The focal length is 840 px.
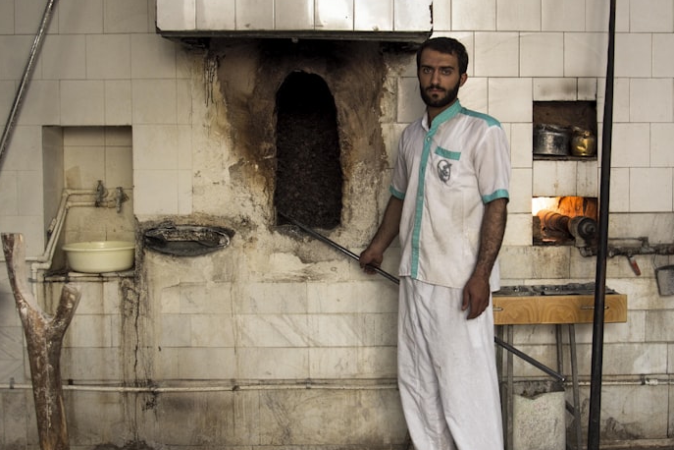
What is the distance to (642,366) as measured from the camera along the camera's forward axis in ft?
12.8

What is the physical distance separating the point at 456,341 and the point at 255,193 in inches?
47.3

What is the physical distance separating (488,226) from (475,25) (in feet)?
3.54

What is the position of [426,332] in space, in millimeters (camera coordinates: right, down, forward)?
(356, 428, 3351)

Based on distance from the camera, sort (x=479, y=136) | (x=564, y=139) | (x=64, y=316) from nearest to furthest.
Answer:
1. (x=64, y=316)
2. (x=479, y=136)
3. (x=564, y=139)

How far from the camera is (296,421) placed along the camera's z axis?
3.91m

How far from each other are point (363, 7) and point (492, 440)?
1799 millimetres

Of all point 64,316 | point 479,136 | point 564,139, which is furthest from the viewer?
point 564,139

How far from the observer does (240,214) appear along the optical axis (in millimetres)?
3882

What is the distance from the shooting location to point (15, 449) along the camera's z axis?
397cm

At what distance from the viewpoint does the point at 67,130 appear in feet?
13.4

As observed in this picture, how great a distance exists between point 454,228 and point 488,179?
23cm

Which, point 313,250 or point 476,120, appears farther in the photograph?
point 313,250

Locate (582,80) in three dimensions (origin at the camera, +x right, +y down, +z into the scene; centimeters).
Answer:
(112, -66, 380)

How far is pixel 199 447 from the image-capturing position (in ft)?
12.8

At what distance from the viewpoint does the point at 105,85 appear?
3.86 metres

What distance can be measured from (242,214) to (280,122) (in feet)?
1.70

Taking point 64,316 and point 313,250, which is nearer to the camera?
point 64,316

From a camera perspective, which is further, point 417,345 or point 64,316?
point 417,345

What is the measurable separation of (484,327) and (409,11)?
1.31 meters

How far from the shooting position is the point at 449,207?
10.8 feet

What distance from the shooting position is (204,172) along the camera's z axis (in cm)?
387

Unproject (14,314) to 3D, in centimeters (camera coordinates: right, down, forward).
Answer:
(-147, 41, 392)
